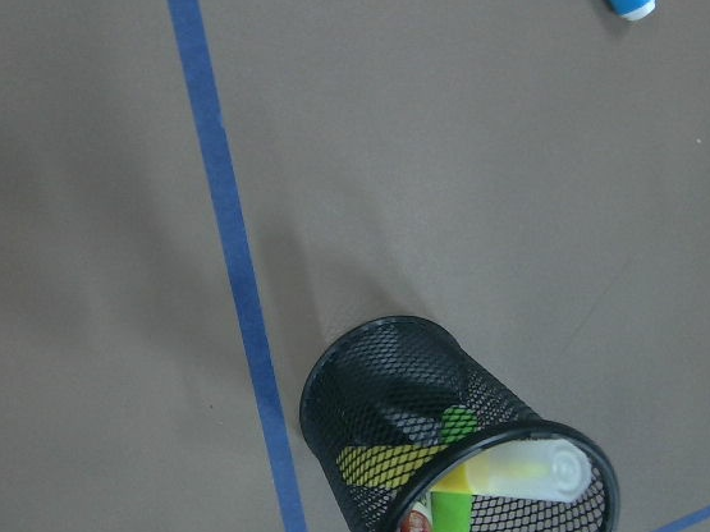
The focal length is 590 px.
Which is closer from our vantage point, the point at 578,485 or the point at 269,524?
the point at 578,485

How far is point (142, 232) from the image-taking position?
0.215m

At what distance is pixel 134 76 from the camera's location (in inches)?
7.83

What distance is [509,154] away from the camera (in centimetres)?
25.6

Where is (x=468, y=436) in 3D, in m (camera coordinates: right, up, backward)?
(0.034, -0.051, -0.177)

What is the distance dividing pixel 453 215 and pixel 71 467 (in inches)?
7.33

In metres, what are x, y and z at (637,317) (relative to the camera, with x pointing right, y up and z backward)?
(0.146, -0.027, -0.310)

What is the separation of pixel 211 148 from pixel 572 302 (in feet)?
0.611

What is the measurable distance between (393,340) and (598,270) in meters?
0.115

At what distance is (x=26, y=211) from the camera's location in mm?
200

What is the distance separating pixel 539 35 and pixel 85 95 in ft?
0.577

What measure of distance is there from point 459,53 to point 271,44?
75 millimetres

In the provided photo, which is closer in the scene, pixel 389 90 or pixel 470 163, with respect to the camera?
pixel 389 90

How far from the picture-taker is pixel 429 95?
236 millimetres

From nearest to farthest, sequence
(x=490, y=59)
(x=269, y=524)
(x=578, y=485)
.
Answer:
(x=578, y=485), (x=490, y=59), (x=269, y=524)

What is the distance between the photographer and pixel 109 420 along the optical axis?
23.2 centimetres

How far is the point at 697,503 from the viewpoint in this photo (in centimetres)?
37.5

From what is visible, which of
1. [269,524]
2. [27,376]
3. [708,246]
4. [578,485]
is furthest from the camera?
[708,246]

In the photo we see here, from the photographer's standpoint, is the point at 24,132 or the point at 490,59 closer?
the point at 24,132

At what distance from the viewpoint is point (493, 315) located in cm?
27.9

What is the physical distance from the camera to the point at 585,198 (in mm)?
276

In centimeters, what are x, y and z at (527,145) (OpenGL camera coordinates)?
(7.5, 5.2, -25.8)

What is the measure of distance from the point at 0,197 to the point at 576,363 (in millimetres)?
266
